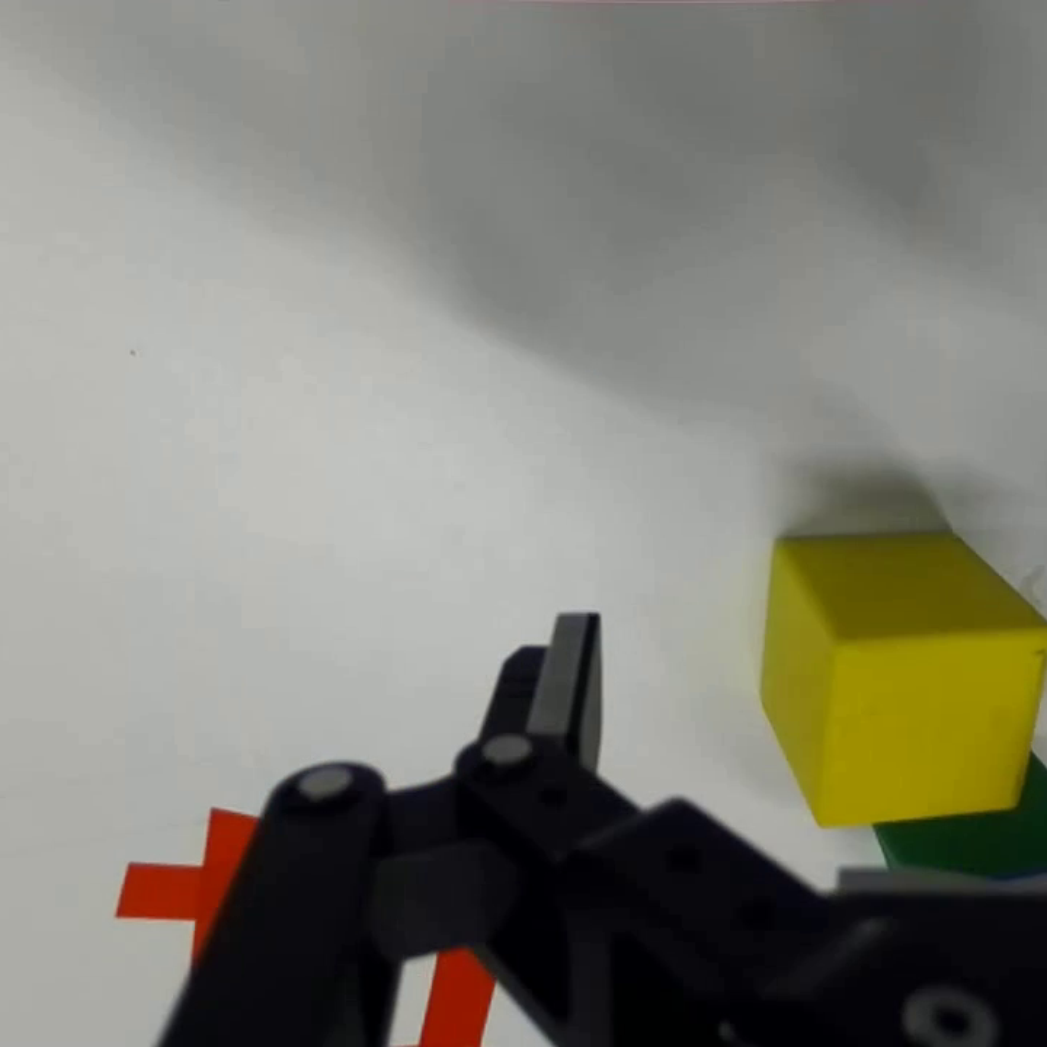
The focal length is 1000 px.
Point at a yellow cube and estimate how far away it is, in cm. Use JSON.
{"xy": [906, 652], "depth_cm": 20.8}
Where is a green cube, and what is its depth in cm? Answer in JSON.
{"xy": [1041, 838], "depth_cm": 25.4}
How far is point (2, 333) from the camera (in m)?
0.20
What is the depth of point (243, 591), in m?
0.23
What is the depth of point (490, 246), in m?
0.21
